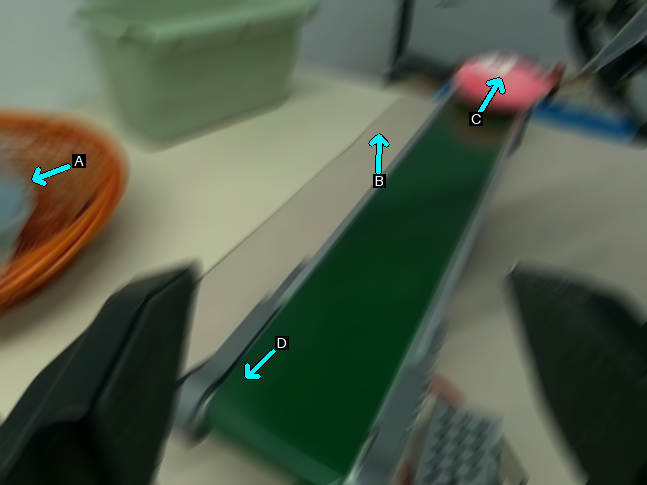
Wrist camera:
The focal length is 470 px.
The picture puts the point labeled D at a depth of 240 millimetres.
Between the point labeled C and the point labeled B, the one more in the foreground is the point labeled C.
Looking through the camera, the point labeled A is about 422 millimetres away.
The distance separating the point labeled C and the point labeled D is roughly 446 millimetres.
